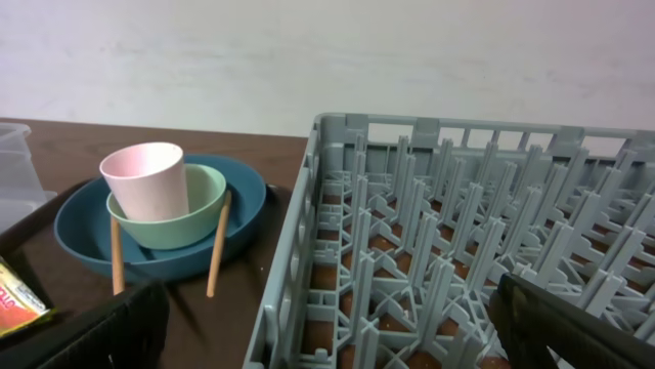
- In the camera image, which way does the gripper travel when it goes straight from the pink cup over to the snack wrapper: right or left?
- Left.
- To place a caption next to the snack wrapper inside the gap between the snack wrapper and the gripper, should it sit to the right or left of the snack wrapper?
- Right.
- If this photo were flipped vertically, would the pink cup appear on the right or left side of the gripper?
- Left.
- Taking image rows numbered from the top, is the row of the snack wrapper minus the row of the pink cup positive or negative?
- Positive.
